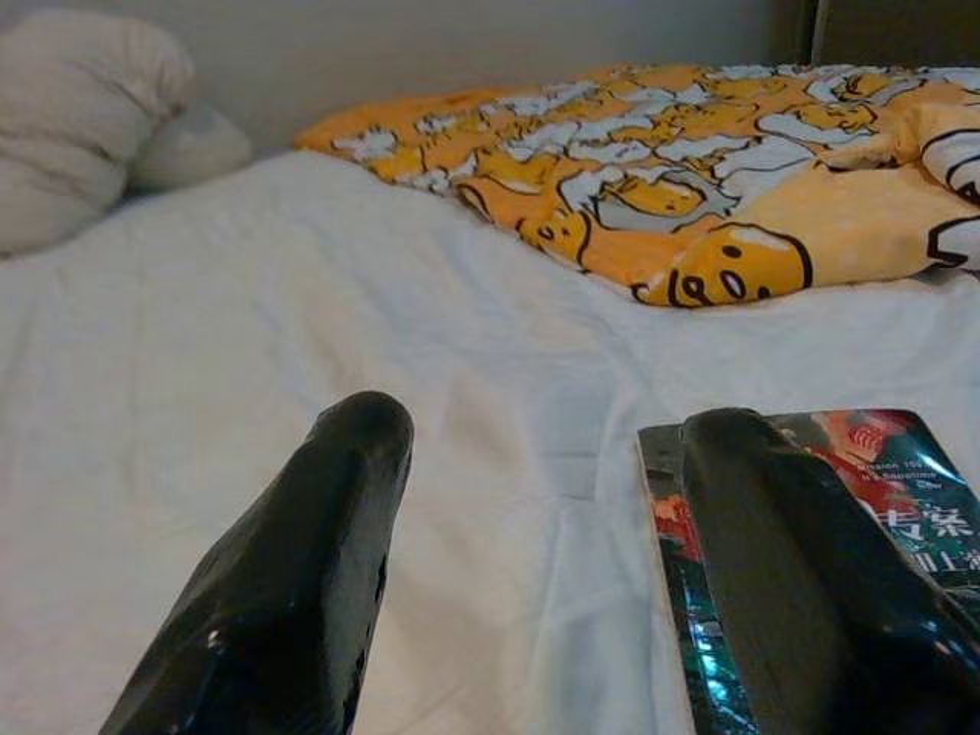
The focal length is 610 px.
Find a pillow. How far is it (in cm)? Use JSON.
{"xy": [199, 146], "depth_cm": 95.6}
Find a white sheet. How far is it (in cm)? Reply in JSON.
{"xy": [178, 343], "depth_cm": 50.8}
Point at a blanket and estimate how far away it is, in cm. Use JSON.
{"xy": [689, 184], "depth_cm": 63.7}
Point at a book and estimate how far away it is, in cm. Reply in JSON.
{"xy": [882, 452], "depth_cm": 29.2}
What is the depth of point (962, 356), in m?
0.359
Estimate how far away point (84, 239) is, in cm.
80.7
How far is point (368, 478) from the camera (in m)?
0.076
